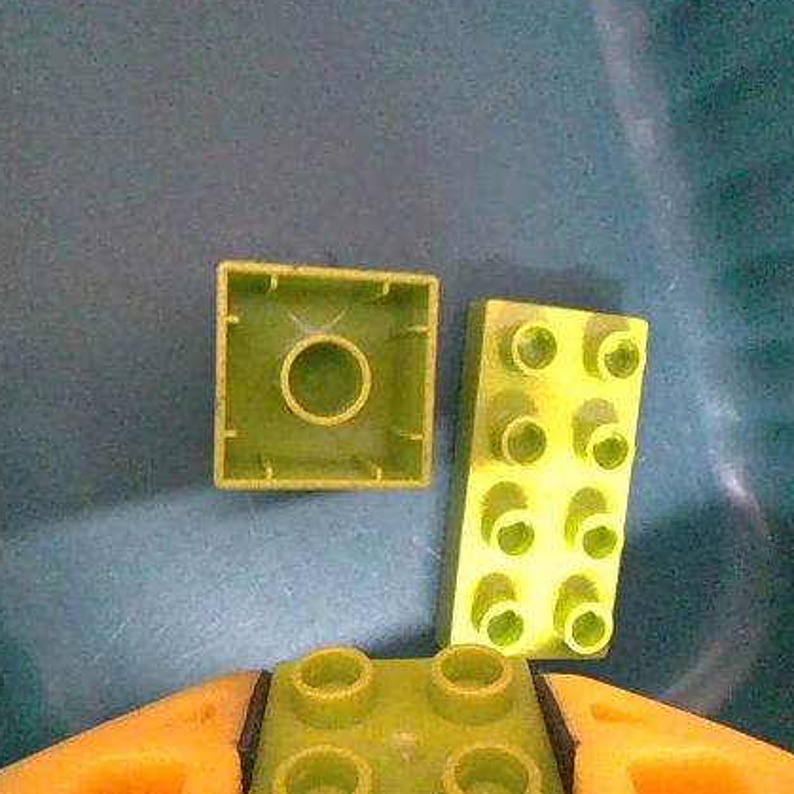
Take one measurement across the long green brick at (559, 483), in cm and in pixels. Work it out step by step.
Physical size ≈ 3.1 cm
Opposite edges: (456, 472), (628, 491)
Size in pixels = √((628 - 456)² + (491 - 472)²) = 173 px
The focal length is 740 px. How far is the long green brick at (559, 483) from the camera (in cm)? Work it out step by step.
Distance = focal length · physical size / size in pixels = 740 · 3.1 / 173 = 13.3 cm
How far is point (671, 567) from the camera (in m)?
0.146
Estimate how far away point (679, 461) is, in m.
0.144
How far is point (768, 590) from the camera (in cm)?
14.2
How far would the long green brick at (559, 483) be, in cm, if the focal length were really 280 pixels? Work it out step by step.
Distance = focal length · physical size / size in pixels = 280 · 3.1 / 173 = 5.0 cm
